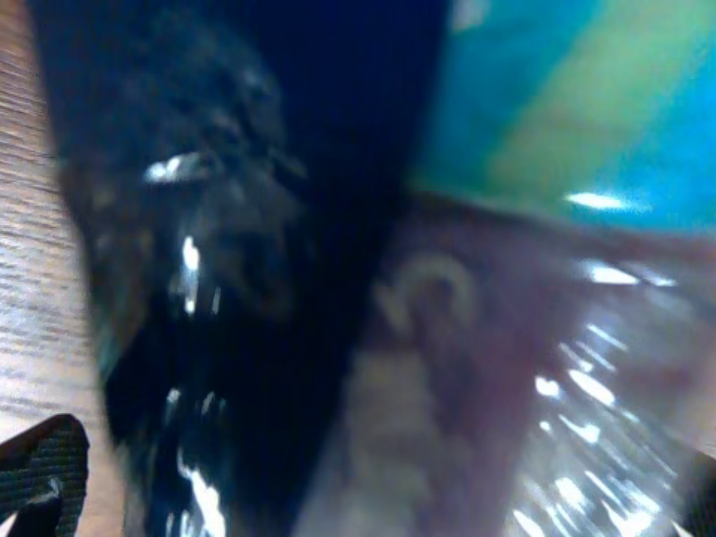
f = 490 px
what is distance of the surface at x=82, y=372 to the camera
I need it in cm. Round it. -> 11
What's the straight distance from the surface at x=82, y=372 over to the surface at x=318, y=515? I need it in cm. Round it. -> 8
Give the depth of the surface at x=305, y=184 relative to the camera. I need it in cm. Round it. -> 9
Say the depth of the surface at x=44, y=361. I need it in cm. Round it. -> 11
Measure the surface at x=225, y=331 to the surface at x=416, y=90, straight line. I need it in cm. Round it. -> 6
What's the range from the camera to the surface at x=240, y=402? I need it in cm. Round it. -> 12
